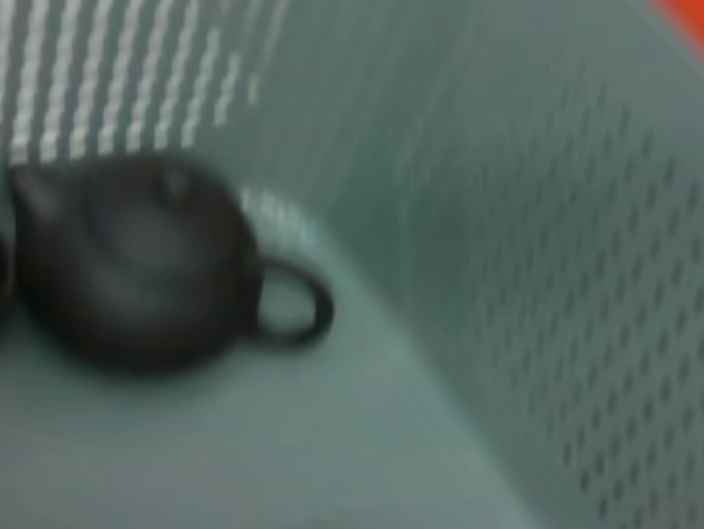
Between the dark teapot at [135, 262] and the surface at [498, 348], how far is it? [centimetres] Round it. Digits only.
13
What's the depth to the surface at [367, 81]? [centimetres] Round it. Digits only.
44
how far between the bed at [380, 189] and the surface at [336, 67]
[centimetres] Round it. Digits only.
not in this picture
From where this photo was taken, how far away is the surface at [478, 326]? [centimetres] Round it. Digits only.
43
